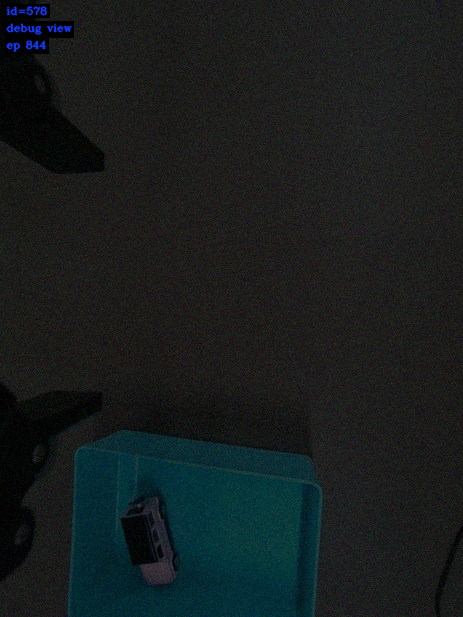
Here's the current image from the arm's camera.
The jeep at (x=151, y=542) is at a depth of 52.2cm.
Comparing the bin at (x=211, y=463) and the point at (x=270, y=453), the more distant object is the point at (x=270, y=453).
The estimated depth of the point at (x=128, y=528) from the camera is 52.8cm.
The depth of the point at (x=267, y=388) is 53.1cm.
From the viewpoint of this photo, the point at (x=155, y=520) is 53.9cm away.
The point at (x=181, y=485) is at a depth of 56.5cm.
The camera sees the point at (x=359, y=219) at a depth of 49.9cm.
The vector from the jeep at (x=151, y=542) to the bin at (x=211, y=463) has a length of 18.7cm.
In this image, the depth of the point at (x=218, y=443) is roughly 54.7cm.
